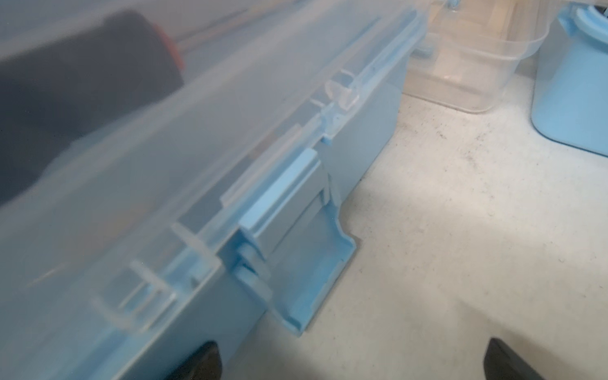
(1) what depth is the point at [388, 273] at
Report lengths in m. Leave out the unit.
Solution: 0.138
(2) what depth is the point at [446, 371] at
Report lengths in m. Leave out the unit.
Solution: 0.108
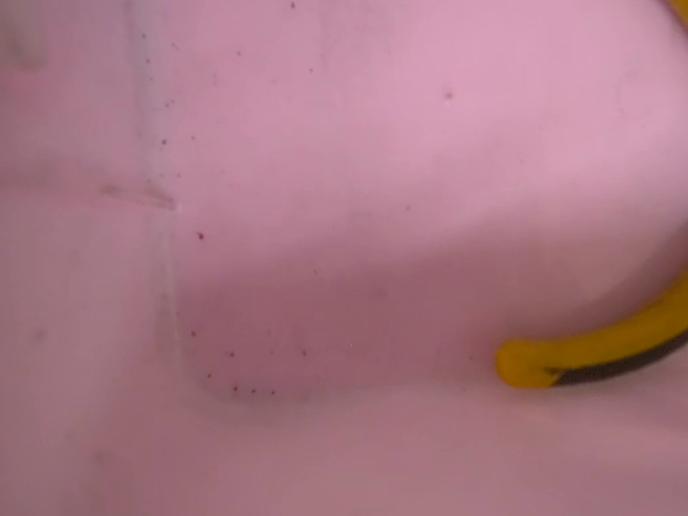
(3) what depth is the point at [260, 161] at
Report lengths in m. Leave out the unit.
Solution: 0.109
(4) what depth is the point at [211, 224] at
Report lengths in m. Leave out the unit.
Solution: 0.109
